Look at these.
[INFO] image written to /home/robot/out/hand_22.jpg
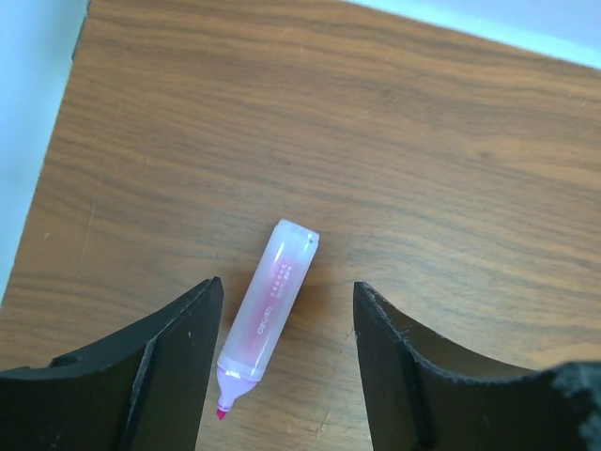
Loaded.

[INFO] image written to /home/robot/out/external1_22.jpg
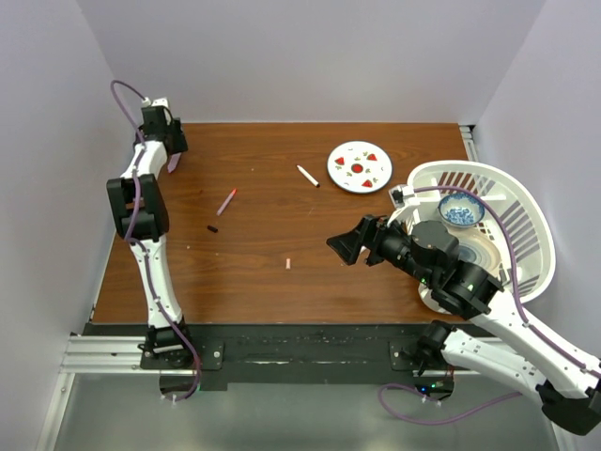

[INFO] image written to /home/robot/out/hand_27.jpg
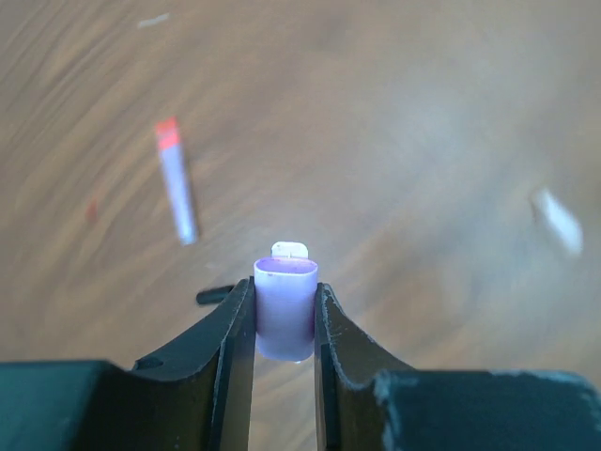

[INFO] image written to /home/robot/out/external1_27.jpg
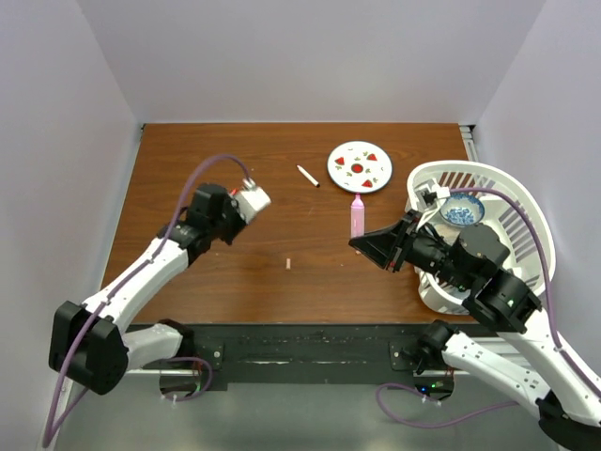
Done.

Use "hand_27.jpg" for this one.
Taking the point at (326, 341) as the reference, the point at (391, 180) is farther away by 17.7 centimeters.
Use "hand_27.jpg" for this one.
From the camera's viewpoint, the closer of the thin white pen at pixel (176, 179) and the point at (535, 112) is the point at (535, 112).
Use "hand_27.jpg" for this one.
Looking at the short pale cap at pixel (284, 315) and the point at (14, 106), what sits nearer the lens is the short pale cap at pixel (284, 315).
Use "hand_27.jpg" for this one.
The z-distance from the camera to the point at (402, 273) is 26.1 centimeters.
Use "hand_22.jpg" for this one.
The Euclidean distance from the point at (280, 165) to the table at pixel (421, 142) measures 7.4 centimeters.
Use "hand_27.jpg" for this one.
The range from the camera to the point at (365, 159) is 26.7 centimeters.
